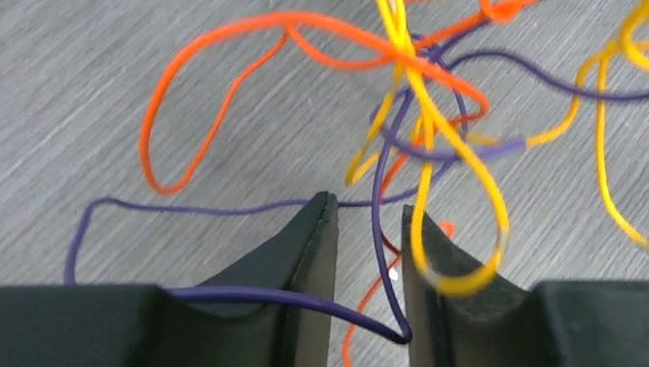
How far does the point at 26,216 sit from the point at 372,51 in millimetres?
158

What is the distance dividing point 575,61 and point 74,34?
23.2 centimetres

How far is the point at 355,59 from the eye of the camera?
0.223 metres

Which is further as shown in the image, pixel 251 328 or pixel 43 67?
pixel 43 67

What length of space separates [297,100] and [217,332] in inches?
7.05

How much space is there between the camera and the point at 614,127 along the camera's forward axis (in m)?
0.227

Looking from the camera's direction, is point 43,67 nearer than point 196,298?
No

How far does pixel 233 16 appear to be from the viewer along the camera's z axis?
0.223 metres

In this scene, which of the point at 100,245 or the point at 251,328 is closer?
the point at 251,328

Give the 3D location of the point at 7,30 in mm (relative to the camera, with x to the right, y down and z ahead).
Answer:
(-132, -65, 216)

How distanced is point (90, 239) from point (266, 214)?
6.9cm

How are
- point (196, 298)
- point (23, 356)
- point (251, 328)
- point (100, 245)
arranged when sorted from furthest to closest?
1. point (100, 245)
2. point (196, 298)
3. point (251, 328)
4. point (23, 356)

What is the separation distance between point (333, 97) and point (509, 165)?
88 millimetres

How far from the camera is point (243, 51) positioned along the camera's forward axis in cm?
22.1

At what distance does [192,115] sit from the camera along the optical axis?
216 mm

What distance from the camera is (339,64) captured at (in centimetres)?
22.1

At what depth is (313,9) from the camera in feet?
0.741

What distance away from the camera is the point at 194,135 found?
215 mm

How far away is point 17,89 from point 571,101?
24.7 centimetres

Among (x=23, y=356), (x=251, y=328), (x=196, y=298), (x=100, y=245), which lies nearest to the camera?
(x=23, y=356)

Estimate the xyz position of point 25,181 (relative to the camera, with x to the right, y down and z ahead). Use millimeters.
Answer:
(-118, -1, 208)

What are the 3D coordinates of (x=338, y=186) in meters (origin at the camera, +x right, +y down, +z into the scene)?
(0.006, 0.001, 0.215)

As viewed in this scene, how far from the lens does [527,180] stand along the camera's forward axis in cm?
22.1
